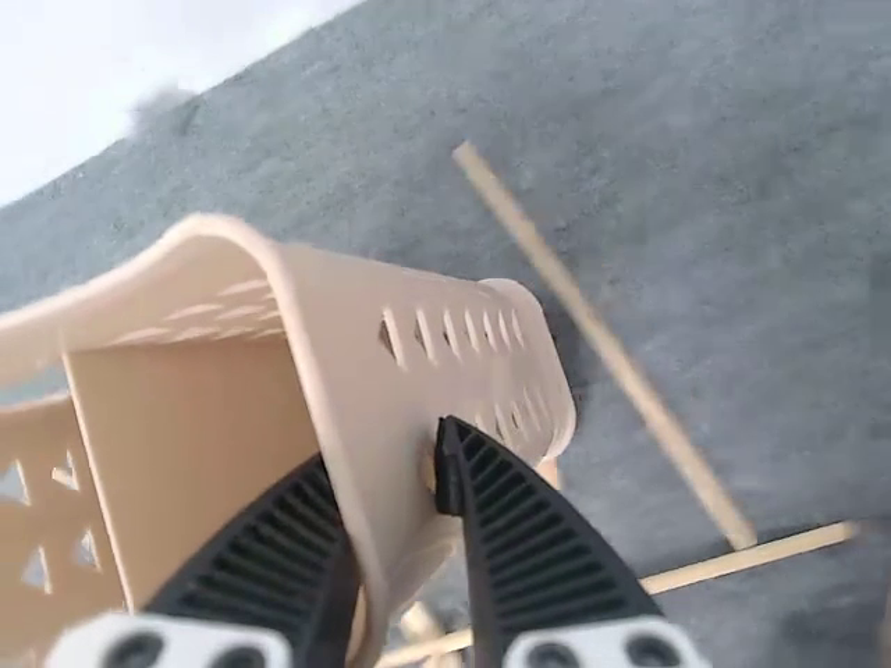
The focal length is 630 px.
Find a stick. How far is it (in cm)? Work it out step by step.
Position in the image: (663, 425)
Edges: (461, 145), (750, 545)
Apparent size = √((750 - 461)² + (545 - 145)²) = 493 px
Real size ≈ 19.5 cm
Distance from the camera = focal length × real size / apparent size = 630 × 19.5 / 493 = 24.9 cm
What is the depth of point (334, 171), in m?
0.297
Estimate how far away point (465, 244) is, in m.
0.270
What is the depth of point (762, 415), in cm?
22.3
